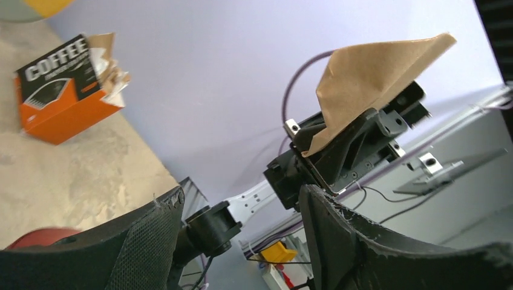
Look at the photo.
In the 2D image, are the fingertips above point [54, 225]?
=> Yes.
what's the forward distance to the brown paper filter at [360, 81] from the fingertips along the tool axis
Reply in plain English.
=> Something like 54mm.
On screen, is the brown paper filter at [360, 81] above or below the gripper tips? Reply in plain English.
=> The brown paper filter at [360, 81] appears above the gripper tips in the 2D image.
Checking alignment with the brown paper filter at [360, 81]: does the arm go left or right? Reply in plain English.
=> That's right.
